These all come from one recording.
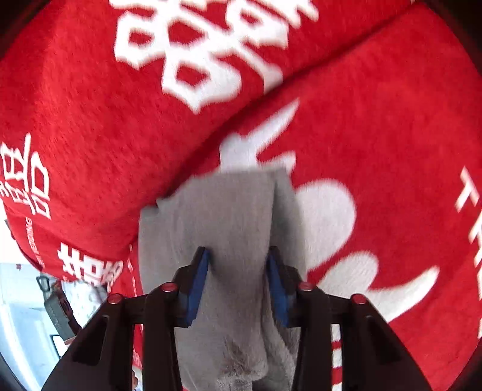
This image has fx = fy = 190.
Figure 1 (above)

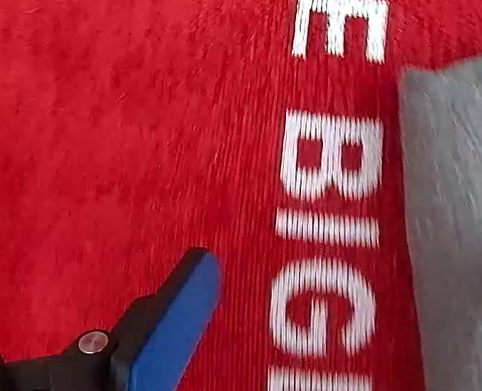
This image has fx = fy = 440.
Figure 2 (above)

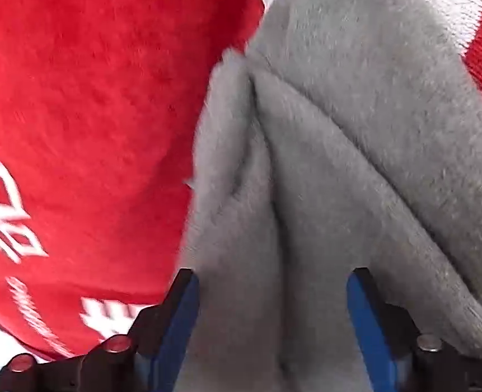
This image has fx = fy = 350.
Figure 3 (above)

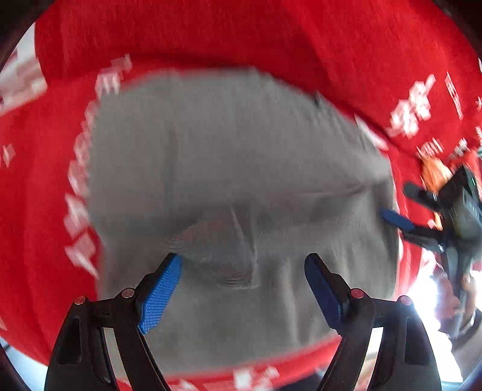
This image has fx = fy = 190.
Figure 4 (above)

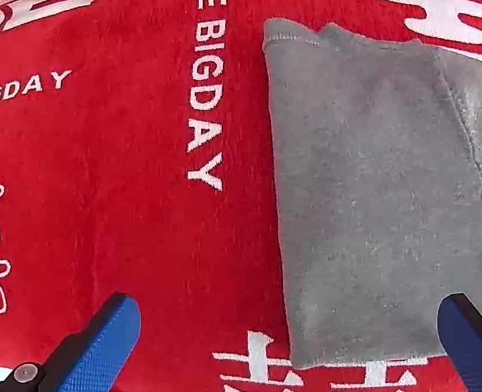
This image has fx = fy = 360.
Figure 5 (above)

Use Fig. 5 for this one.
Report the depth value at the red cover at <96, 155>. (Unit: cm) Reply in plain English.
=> The red cover at <96, 155> sits about 37.7 centimetres away.
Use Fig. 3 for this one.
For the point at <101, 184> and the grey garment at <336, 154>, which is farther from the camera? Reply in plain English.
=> It would be the point at <101, 184>.
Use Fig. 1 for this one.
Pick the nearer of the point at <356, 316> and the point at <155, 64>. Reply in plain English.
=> The point at <356, 316> is nearer.
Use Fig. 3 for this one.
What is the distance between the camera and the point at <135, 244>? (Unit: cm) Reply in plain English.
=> It's about 40.3 centimetres away.
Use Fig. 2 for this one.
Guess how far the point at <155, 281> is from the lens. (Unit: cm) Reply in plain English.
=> 16.1 centimetres.
